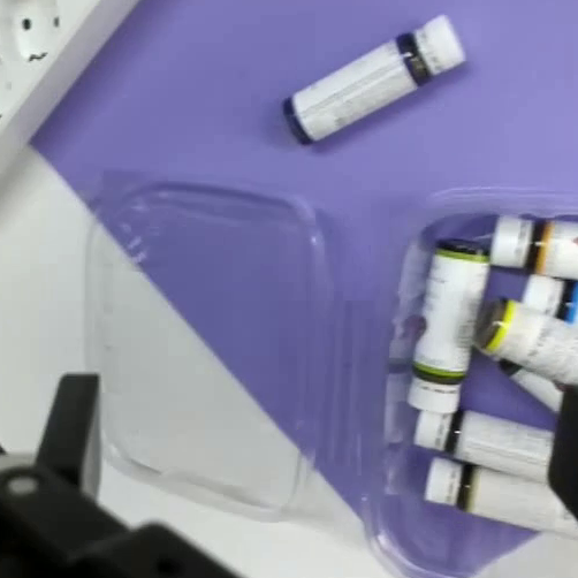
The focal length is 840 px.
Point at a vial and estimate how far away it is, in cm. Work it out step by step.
Position in the image: (380, 77)
Opposite edges: (290, 127), (456, 35)
Apparent span = sqrt((456 - 290)**2 + (127 - 35)**2) = 190 px
Physical span ~ 7.8 cm
Depth = focal length * physical span / apparent span = 840 * 7.8 / 190 = 34.5 cm
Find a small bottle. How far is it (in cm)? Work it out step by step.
Position in the image: (462, 261)
Opposite edges: (431, 410), (464, 242)
Apparent span = sqrt((464 - 431)**2 + (410 - 242)**2) = 171 px
Physical span ~ 7.8 cm
Depth = focal length * physical span / apparent span = 840 * 7.8 / 171 = 38.3 cm
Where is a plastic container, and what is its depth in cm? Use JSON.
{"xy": [293, 284], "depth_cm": 42.8}
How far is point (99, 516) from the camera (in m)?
0.109
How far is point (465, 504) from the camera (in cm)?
40.0
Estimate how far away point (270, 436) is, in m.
0.458
